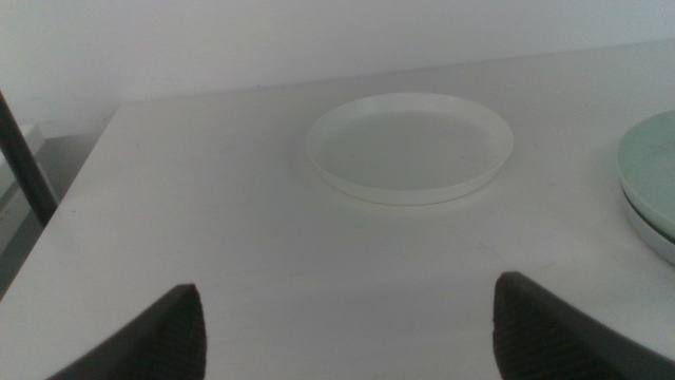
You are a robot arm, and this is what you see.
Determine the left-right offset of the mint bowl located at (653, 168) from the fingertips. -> 25.3 cm to the right
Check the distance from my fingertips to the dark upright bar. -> 39.6 cm
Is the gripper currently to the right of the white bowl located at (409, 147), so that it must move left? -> no
